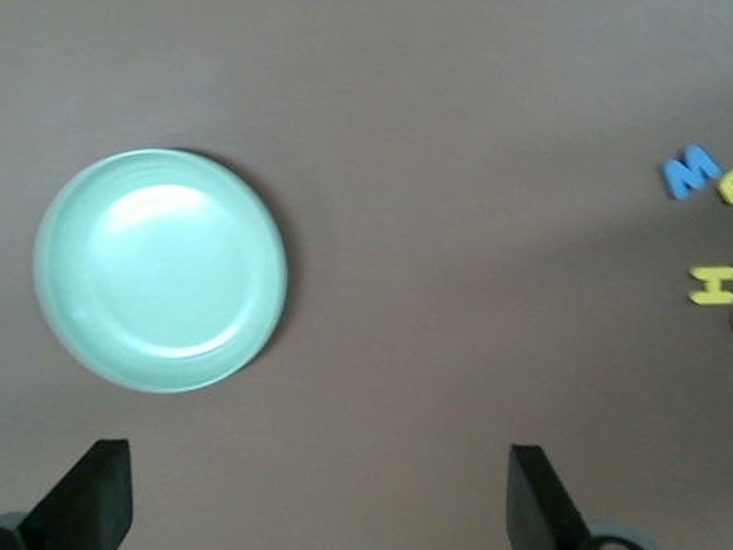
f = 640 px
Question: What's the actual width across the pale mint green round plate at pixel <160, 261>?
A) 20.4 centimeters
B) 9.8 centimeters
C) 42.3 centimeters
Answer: A)

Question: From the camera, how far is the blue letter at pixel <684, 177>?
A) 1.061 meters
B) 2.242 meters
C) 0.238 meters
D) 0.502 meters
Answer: D)

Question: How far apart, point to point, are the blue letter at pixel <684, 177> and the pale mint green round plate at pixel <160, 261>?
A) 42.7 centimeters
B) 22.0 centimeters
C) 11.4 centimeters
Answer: A)

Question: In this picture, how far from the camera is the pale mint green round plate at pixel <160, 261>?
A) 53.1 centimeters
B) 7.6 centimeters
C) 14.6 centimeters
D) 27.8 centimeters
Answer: A)

